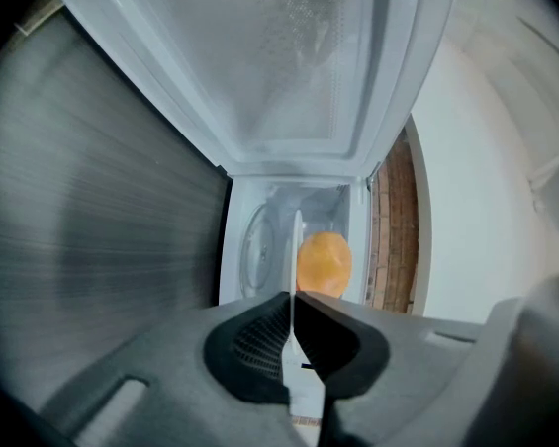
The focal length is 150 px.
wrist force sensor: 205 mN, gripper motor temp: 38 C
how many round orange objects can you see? There is one.
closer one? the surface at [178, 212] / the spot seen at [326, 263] The spot seen at [326, 263], by the look of it.
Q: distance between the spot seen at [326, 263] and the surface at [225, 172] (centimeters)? Looks like 22.9 centimetres.
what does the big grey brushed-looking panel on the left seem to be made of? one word Metal
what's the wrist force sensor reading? The wrist force sensor reads 205 mN.
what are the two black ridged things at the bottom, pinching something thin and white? gripper fingertips
